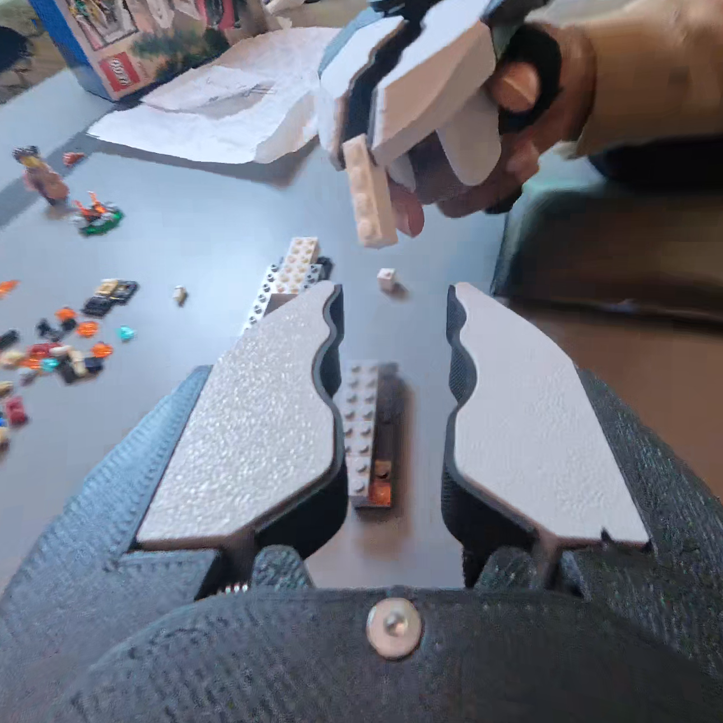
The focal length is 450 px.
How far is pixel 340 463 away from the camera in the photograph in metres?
0.08

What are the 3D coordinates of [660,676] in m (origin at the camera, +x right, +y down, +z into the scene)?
(0.031, 0.032, 0.047)

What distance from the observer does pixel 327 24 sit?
54.9 cm

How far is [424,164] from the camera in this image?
0.632 feet

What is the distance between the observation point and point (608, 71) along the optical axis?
0.683ft

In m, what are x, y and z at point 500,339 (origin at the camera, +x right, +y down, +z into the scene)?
(0.032, -0.005, 0.100)

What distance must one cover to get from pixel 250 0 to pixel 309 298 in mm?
590

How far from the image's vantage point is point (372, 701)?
0.05 metres

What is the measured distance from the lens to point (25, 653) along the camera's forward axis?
0.06 meters

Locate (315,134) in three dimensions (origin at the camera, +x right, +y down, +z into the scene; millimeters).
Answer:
(-38, -195, 370)

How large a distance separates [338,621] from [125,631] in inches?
1.00

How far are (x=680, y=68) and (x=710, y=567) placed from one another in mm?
260

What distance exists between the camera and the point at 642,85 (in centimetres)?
21.2

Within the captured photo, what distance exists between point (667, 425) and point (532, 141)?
0.15 m

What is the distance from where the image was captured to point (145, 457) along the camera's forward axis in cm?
7.9

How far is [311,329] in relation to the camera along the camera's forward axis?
0.347ft
